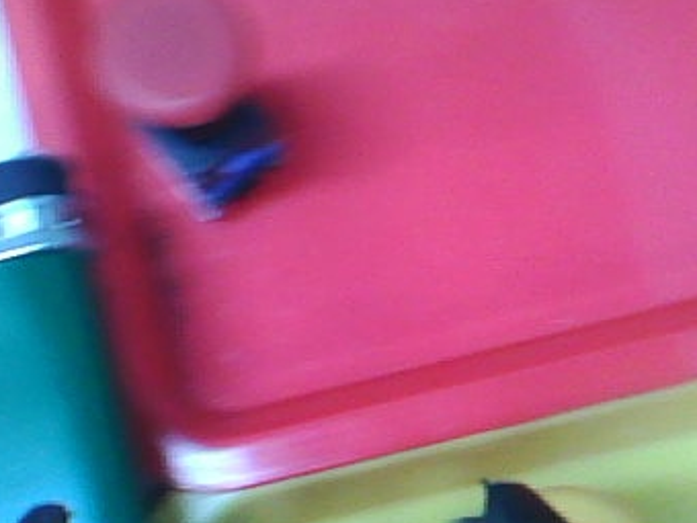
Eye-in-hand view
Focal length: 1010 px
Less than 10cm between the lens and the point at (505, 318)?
nope
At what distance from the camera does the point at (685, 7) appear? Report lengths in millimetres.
Close to 326mm.
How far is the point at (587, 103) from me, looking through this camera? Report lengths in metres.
Roughly 0.317m from the viewpoint.
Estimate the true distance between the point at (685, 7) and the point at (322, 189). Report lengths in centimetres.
Just about 12.6cm.
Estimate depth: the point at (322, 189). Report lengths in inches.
12.2in, roughly.
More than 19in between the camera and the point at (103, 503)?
nope
